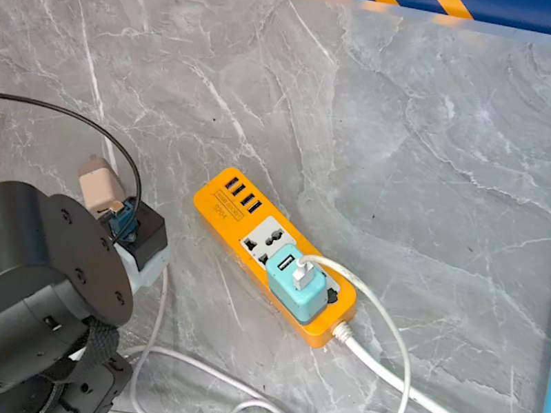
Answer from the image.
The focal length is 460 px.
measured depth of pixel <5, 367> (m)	0.17
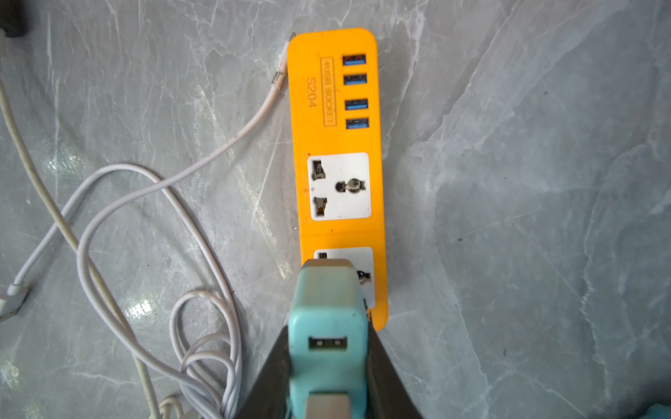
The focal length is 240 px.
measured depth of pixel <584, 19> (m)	0.15
